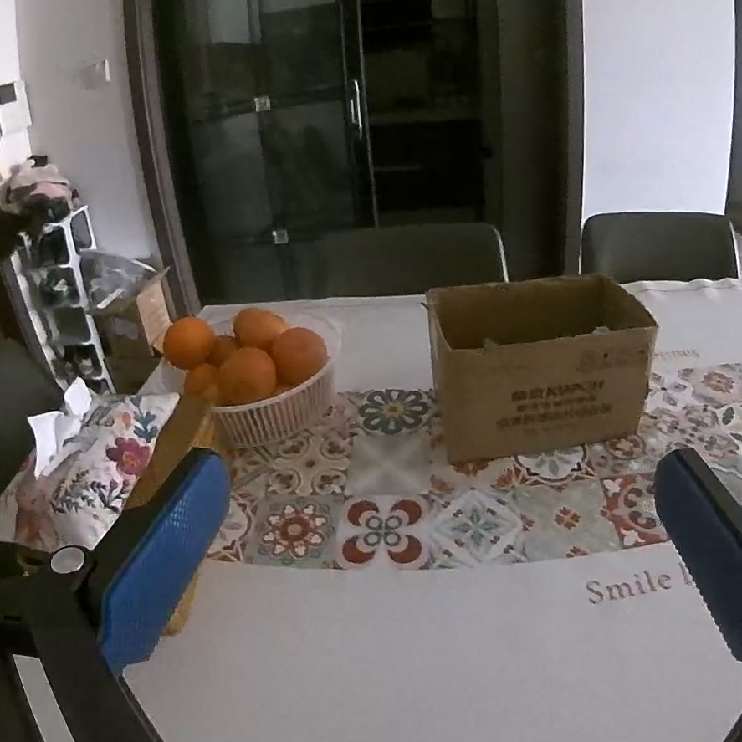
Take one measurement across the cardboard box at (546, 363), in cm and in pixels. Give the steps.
Actual size ≈ 21.1 cm
Opposite edges: (538, 279), (555, 450)
Apparent size = √((555 − 538)² + (450 − 279)²) = 172 px
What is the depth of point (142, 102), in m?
1.50
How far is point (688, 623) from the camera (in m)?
0.35
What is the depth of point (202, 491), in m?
0.10
